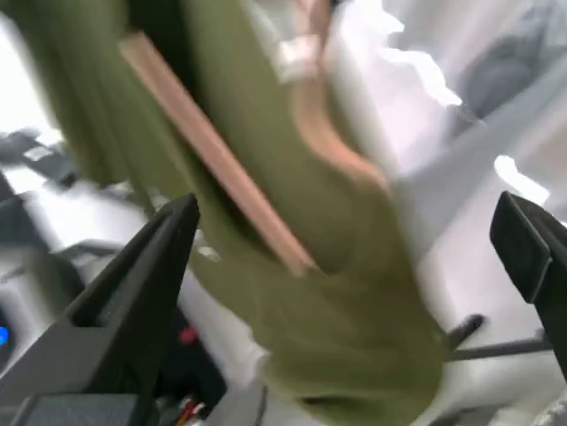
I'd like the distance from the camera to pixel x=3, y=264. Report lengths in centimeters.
That's 32.5 cm.
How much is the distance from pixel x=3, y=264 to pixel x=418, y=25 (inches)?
Just about 58.7 in.
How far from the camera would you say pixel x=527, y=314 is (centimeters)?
It's about 112.2 cm away.
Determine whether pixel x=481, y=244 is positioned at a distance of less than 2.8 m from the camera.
yes
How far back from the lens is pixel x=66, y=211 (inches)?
43.7 in from the camera.
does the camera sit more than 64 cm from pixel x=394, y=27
yes
